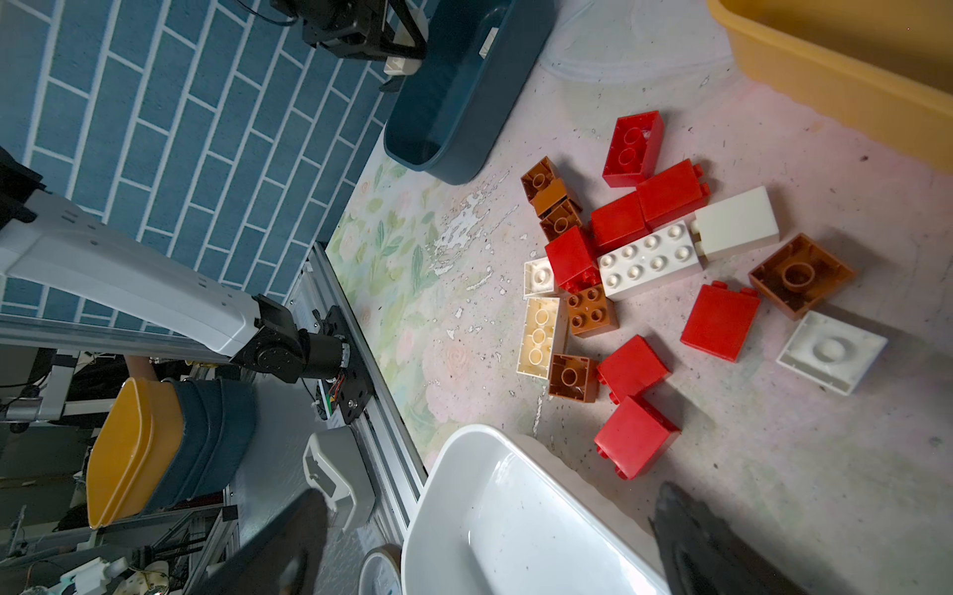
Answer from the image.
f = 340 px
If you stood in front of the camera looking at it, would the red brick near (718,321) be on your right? No
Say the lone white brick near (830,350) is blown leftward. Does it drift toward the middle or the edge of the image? The middle
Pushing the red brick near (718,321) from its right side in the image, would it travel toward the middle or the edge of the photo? The middle
